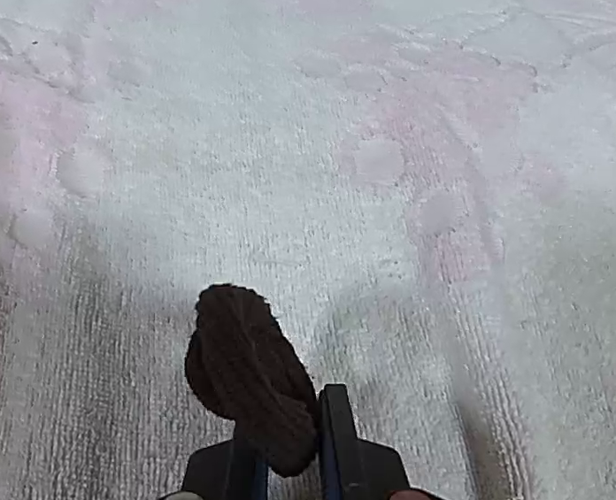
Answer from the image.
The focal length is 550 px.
<question>Next, the distance between pixel 560,456 and pixel 77,491. Use meters. Tell me briefly.</question>
<answer>It comes to 0.126 meters.</answer>
<question>Work out whether pixel 585,36 or pixel 77,491 is the more distant one. Tell me briefly.</question>
<answer>Farther: pixel 585,36</answer>
<question>Estimate depth: pixel 242,169. Use meters. Tell me briefly.</question>
<answer>It's about 0.178 meters away.</answer>
<question>Order pixel 542,416 and pixel 180,63 by distance to the camera: which is closest? Tell me briefly.</question>
<answer>Pretty sure it's pixel 542,416.</answer>
<question>Say the depth of pixel 560,456. Use meters. Tell me briefly.</question>
<answer>Estimated at 0.129 meters.</answer>
<question>please estimate depth for pixel 489,486
Use meters. Tell me briefly.</question>
<answer>Close to 0.124 meters.</answer>
